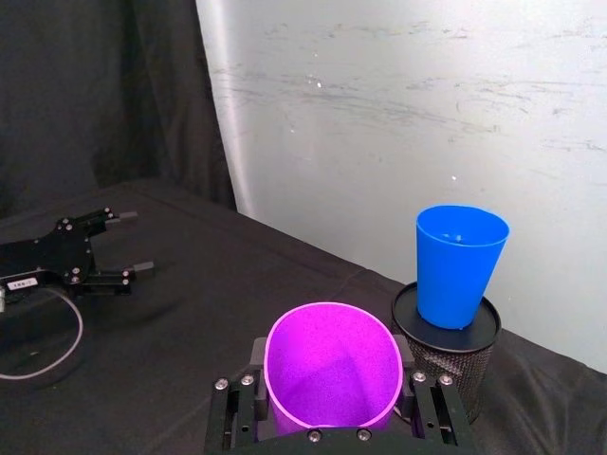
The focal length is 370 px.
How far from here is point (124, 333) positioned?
0.425m

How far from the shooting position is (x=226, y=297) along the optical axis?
479 millimetres

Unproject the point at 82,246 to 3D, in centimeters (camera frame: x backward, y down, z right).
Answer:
(-36.8, 1.9, -21.8)

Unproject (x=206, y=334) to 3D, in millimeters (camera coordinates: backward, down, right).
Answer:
(-422, 120, -109)

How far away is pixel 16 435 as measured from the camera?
0.323 m

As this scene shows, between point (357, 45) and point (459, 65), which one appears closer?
point (459, 65)

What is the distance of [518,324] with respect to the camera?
0.722 metres

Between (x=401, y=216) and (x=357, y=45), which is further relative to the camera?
(x=401, y=216)

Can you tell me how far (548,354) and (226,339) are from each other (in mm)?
342

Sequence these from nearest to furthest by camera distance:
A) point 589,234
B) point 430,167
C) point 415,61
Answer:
point 589,234 < point 415,61 < point 430,167

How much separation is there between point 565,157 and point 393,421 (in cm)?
49.7

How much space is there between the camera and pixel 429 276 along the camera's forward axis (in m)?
0.274

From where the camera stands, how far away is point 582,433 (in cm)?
30.8

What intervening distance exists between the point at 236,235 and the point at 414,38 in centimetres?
45.6

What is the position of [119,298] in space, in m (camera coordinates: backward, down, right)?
(-0.479, 0.091, -0.236)

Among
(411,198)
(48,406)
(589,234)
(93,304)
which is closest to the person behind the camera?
(48,406)

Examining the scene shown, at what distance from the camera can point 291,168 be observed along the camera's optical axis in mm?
969

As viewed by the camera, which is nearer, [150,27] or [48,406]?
[48,406]

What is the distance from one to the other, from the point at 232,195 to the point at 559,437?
873 mm

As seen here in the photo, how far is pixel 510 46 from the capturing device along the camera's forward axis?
0.554m

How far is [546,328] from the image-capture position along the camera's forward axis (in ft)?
2.259

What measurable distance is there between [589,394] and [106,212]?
1.680ft

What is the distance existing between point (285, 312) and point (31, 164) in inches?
24.47
